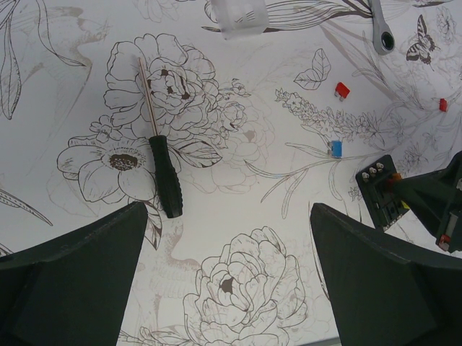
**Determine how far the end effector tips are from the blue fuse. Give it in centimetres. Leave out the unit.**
23.9

